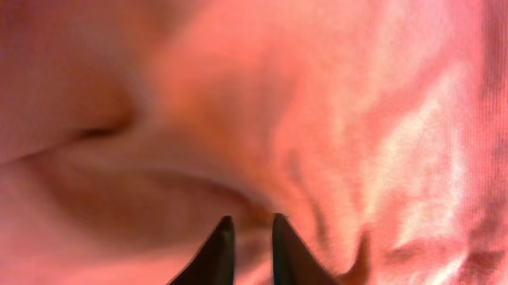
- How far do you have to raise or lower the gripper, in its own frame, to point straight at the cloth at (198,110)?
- 1.6 inches up.
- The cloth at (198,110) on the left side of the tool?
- Yes.
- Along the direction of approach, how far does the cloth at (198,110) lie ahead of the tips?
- 0.9 inches.
